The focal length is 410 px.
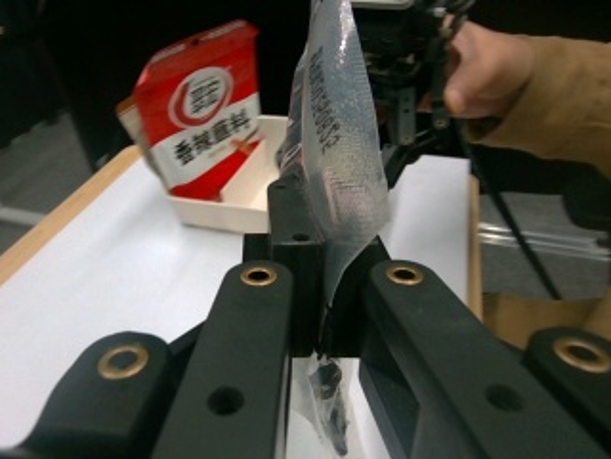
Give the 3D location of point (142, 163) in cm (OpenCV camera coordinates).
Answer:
(-27.0, -10.9, 66.5)

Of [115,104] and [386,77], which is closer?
[386,77]

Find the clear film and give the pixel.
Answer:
(337, 144)

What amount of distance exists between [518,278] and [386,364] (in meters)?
1.35

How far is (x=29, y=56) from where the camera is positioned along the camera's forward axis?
220.6cm

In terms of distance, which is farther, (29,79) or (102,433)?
(29,79)

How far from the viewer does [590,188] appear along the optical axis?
1.666 feet

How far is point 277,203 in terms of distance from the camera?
0.11m

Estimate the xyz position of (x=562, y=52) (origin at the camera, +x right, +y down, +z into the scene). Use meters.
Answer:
(0.199, -0.138, 0.334)

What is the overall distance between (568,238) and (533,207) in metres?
0.17

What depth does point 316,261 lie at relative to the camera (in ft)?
0.29

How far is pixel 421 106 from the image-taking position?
29.0 centimetres

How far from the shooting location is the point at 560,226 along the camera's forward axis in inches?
57.16

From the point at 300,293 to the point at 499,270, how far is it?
1.36 meters

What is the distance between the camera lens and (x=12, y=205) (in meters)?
1.75

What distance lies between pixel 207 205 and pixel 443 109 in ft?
0.96

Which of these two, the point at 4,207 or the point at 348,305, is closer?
the point at 348,305

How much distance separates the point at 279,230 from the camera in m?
0.09
